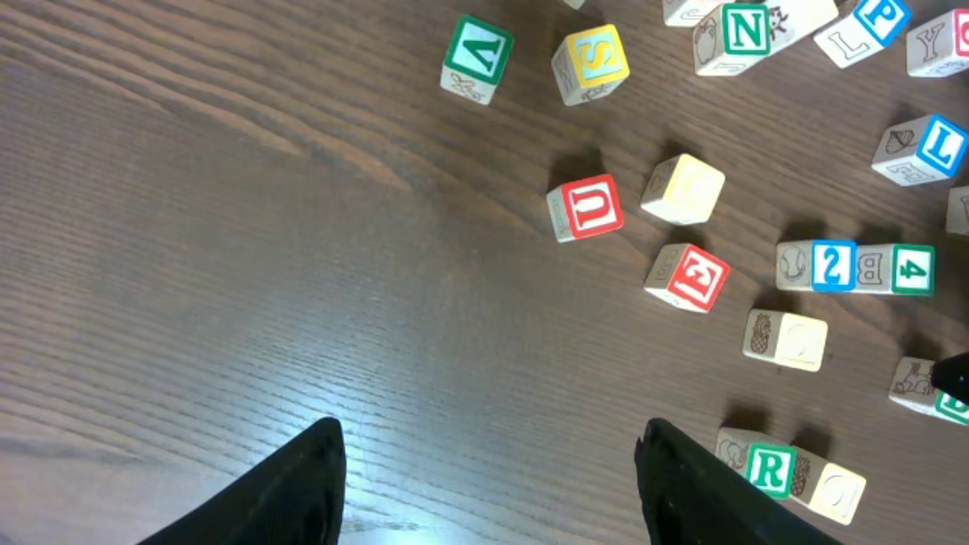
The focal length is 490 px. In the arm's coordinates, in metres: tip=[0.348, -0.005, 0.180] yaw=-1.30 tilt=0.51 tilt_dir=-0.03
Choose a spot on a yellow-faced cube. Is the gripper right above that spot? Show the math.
Yellow-faced cube: pixel (682, 196)
Where the gripper would land: (431, 340)
Error right in the picture ≈ 0.134 m
Error up in the picture ≈ 0.082 m
Picture right, in the arm's axes = (cos(yaw), sin(yaw)) = (cos(-1.30), sin(-1.30)) = (0.267, -0.964)
Picture up, in the arm's axes = (-sin(yaw), cos(yaw)) = (0.964, 0.267)
Move = error right × picture right + error up × picture up = 0.134 × (0.267, -0.964) + 0.082 × (0.964, 0.267) = (0.115, -0.107) m
New position = tip + move = (0.348, -0.005) + (0.115, -0.107) = (0.463, -0.112) m
Distance to move = √(0.115² + (-0.107)²) = 0.157 m
Lined up (within 0.02 m)? 0.157 ≥ 0.02, so no
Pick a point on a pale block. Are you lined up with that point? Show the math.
Pale block: pixel (732, 32)
Where the gripper would land: (431, 340)
Error right in the picture ≈ 0.164 m
Error up in the picture ≈ 0.176 m
Picture right, in the arm's axes = (cos(yaw), sin(yaw)) = (cos(-1.30), sin(-1.30)) = (0.267, -0.964)
Picture up, in the arm's axes = (-sin(yaw), cos(yaw)) = (0.964, 0.267)
Move = error right × picture right + error up × picture up = 0.164 × (0.267, -0.964) + 0.176 × (0.964, 0.267) = (0.213, -0.111) m
New position = tip + move = (0.348, -0.005) + (0.213, -0.111) = (0.561, -0.116) m
Distance to move = √(0.213² + (-0.111)²) = 0.240 m
Lined up (within 0.02 m)? 0.240 ≥ 0.02, so no
